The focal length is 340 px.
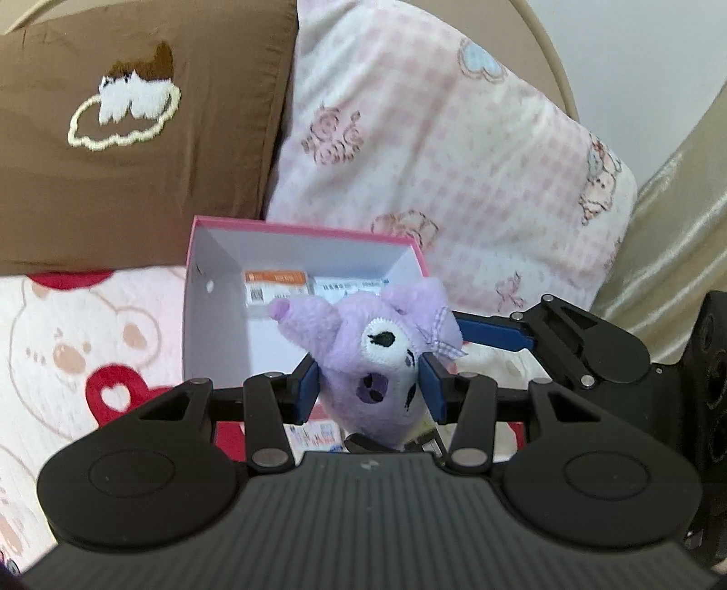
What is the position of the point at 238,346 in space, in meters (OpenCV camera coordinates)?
(-0.153, 0.078, 0.375)

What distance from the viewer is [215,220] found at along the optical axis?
0.330 metres

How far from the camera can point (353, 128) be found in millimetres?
352

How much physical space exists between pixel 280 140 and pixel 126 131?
19.5cm

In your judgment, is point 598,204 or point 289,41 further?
point 598,204

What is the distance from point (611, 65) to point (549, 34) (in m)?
0.175

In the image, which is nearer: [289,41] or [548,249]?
[289,41]

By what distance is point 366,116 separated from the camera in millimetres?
345

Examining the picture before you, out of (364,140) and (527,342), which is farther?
(364,140)

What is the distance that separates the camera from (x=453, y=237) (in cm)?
46.7

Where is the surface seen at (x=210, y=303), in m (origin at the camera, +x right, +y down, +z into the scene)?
(-0.195, 0.029, 0.387)

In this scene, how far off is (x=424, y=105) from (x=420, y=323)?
11.39 inches

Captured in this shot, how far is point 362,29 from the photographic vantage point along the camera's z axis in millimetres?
289

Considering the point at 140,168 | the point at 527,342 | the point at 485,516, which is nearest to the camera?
the point at 485,516

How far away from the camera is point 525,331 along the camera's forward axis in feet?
0.610

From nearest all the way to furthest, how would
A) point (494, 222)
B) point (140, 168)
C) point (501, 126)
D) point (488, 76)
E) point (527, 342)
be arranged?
point (527, 342), point (140, 168), point (488, 76), point (501, 126), point (494, 222)

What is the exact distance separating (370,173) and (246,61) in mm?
198

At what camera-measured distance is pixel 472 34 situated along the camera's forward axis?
33.7 cm

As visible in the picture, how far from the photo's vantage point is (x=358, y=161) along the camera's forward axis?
1.248ft

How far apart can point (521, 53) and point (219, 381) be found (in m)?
0.575

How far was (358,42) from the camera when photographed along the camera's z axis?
0.297m

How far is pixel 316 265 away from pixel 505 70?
1.174 ft

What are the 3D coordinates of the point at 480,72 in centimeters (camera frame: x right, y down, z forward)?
(13.4, -24.6, 33.2)
